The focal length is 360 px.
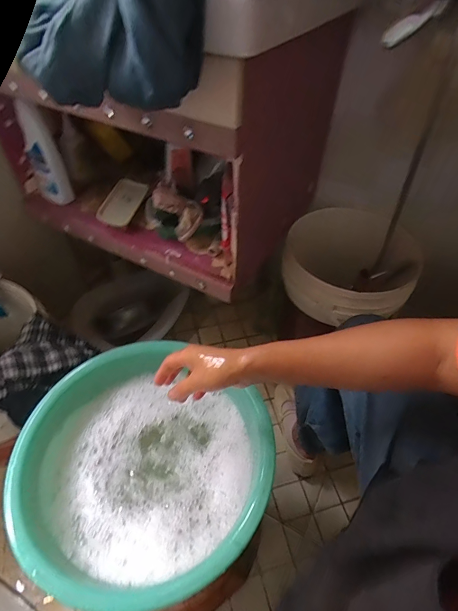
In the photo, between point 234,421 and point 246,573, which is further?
point 246,573

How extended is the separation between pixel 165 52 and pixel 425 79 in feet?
1.828

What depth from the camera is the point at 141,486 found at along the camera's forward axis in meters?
0.527

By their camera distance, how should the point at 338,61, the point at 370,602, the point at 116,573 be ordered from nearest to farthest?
the point at 370,602 < the point at 116,573 < the point at 338,61

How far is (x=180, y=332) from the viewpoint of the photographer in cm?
116.2

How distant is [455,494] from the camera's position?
0.790 feet

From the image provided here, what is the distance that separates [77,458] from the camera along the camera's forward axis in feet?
1.814

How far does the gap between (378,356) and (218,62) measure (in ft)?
1.193

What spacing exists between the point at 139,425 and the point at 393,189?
0.779m

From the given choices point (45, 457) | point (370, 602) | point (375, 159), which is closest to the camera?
point (370, 602)

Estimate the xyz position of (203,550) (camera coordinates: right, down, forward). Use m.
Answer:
(-0.033, 0.318, 0.462)

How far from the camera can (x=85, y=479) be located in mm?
532

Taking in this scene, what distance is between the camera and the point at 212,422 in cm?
59.0

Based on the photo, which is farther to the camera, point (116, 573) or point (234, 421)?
point (234, 421)

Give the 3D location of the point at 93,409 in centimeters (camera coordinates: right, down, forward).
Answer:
(-22.7, 17.4, 60.1)

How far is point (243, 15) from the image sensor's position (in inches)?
14.25

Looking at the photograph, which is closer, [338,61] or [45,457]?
[45,457]

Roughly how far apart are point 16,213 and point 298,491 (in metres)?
1.125

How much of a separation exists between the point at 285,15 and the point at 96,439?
745 mm

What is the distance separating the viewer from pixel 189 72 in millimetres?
367

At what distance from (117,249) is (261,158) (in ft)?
1.281

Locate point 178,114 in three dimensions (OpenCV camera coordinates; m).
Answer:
(-0.066, -0.249, 0.472)

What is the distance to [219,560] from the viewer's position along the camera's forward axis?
41.2 centimetres
